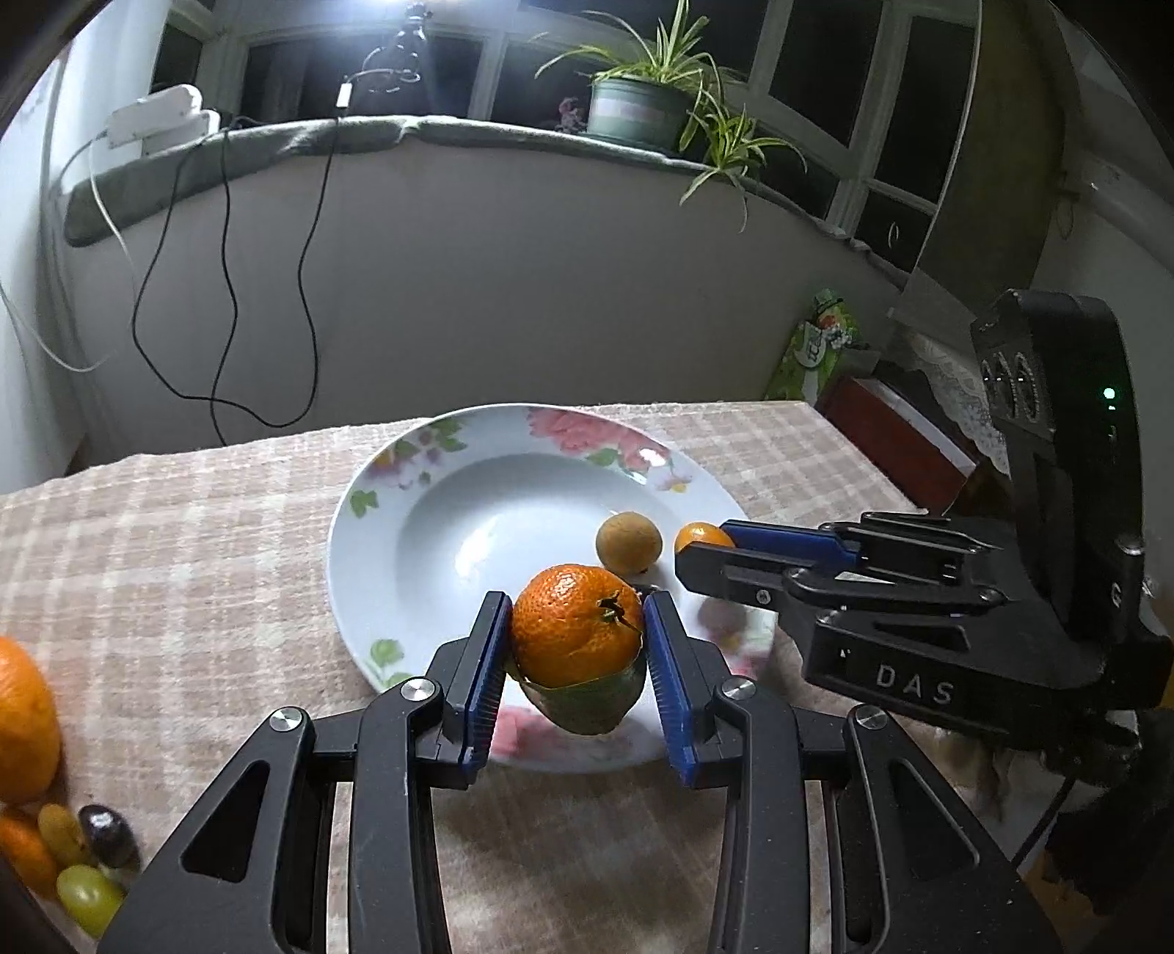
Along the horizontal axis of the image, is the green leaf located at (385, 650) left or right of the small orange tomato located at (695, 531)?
left

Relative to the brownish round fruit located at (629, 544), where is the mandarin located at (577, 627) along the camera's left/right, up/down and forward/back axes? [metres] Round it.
0.02 metres to the left; 0.01 metres down; 0.09 metres back

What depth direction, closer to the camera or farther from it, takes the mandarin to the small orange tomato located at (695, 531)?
farther

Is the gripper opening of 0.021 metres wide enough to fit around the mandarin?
no

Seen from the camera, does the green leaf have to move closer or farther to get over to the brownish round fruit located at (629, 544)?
farther

